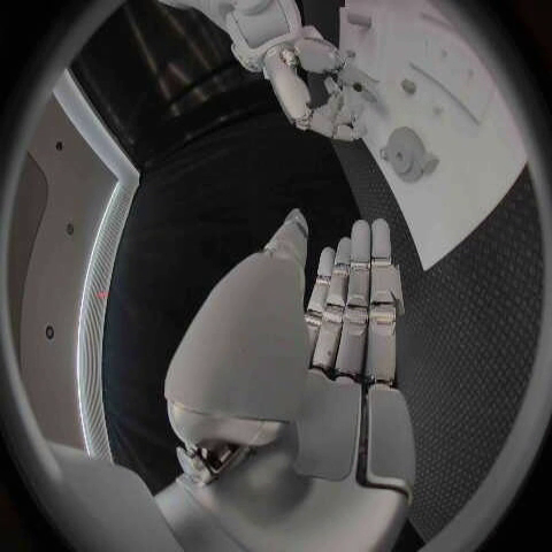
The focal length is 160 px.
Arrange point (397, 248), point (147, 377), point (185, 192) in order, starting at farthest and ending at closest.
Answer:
point (185, 192)
point (147, 377)
point (397, 248)

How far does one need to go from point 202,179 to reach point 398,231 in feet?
4.063

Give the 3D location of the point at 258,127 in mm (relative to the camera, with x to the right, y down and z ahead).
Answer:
(-170, -1053, 1131)

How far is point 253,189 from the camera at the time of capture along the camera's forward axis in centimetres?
84.9

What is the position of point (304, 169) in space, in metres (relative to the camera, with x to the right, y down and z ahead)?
(0.152, -0.495, 0.815)

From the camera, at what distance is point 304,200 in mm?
734

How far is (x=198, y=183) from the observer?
1.027 meters

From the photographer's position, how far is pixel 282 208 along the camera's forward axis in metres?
0.750

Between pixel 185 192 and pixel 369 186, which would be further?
pixel 185 192

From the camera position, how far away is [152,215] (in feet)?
3.423

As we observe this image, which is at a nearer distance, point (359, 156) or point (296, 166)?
point (359, 156)

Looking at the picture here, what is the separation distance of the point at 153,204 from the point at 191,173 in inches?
17.00

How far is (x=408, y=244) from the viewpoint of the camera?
0.623 feet

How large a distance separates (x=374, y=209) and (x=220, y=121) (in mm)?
1753

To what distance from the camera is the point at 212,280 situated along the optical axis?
711mm

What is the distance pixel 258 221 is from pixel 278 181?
24.4 cm

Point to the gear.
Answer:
[405,153]

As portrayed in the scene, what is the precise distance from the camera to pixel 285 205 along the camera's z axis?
75.1 centimetres
